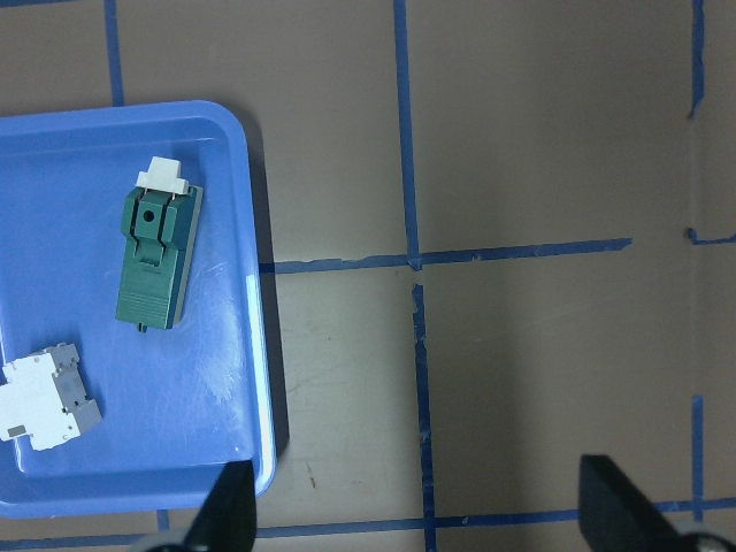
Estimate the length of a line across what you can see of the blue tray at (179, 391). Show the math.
Actual size ~ 33.2 cm
Opposite edges: (111, 108), (139, 509)
Apparent size = sqrt((139 - 111)**2 + (509 - 108)**2) = 402 px
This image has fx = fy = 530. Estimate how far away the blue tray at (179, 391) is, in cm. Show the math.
Depth = focal length * actual size / apparent size = 530 * 33.2 / 402 = 43.8 cm
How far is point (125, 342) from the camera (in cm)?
46.3
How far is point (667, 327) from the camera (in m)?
0.460
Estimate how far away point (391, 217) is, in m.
0.452
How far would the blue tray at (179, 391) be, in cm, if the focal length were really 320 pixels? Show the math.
Depth = focal length * actual size / apparent size = 320 * 33.2 / 402 = 26.4 cm
